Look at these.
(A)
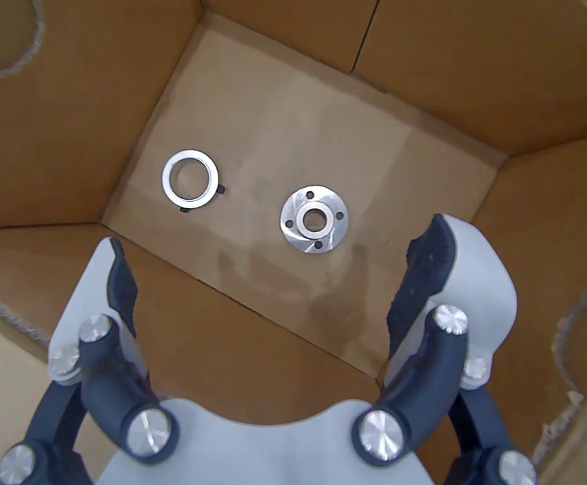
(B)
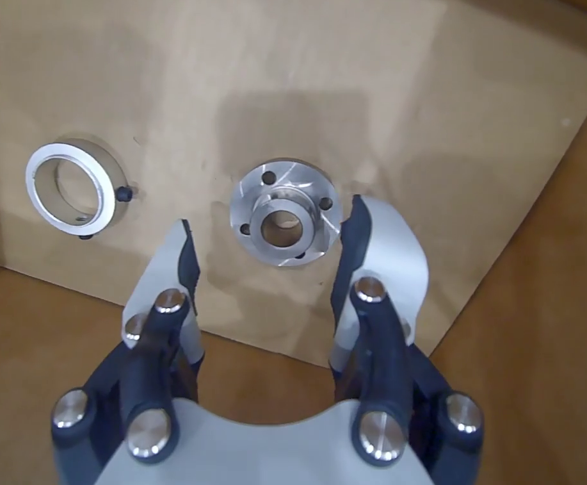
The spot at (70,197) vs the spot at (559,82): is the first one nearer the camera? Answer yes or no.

No.

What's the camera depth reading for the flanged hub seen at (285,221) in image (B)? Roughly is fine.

Around 16 cm.

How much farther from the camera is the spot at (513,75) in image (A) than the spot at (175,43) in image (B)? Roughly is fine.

4 cm.

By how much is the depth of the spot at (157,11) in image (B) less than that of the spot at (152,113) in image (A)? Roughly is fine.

14 cm.

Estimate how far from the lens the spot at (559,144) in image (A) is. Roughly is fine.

Around 20 cm.

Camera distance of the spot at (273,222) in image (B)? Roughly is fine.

Around 16 cm.

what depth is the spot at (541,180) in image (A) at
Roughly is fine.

Around 20 cm.

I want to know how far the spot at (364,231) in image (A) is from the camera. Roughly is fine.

Around 27 cm.

